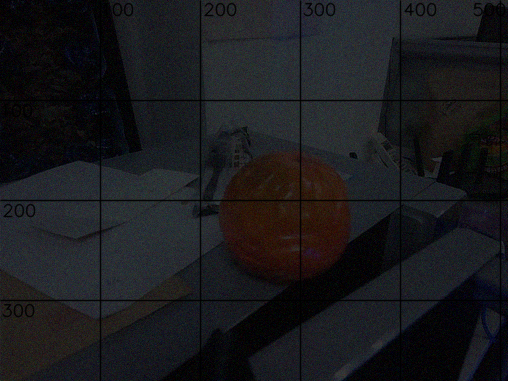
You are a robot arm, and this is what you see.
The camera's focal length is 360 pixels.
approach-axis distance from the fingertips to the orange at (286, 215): 8.9 cm
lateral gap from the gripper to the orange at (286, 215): 2.1 cm to the right
